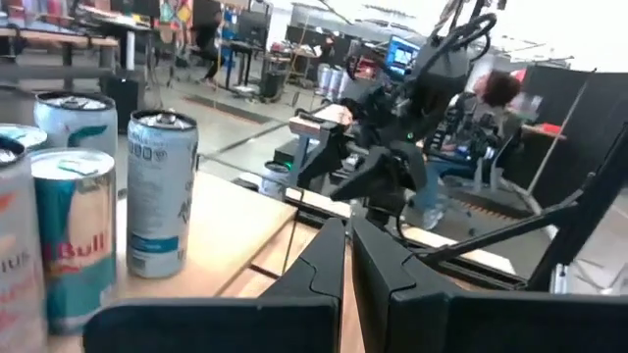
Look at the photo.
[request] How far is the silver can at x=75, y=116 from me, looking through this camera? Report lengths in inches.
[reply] 9.9 inches
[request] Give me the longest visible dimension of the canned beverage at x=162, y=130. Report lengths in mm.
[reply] 162 millimetres
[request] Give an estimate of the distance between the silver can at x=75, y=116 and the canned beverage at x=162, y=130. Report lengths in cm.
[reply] 6.8 centimetres
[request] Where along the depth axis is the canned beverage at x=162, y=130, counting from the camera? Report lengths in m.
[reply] 0.258 metres
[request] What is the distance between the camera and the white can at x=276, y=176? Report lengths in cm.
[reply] 63.0 centimetres
